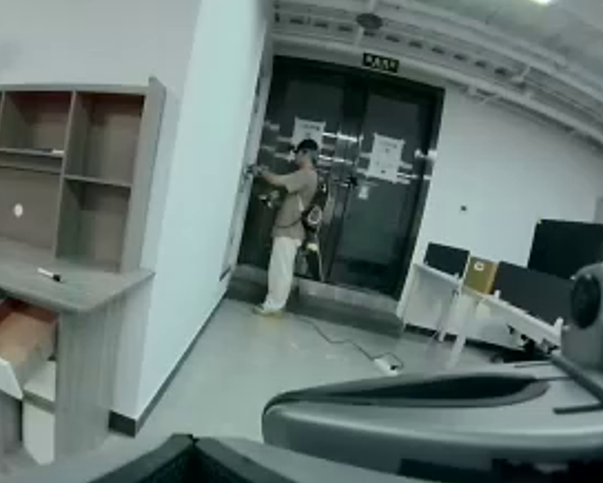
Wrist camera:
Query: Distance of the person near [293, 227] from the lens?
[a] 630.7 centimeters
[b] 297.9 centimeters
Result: b
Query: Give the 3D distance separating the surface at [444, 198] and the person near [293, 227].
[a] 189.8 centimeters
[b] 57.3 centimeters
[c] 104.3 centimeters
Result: a
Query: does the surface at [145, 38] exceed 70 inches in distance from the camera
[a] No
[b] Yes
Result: a
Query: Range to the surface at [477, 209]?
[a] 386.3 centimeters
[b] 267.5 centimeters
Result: a
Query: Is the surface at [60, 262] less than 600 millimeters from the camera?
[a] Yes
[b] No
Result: b
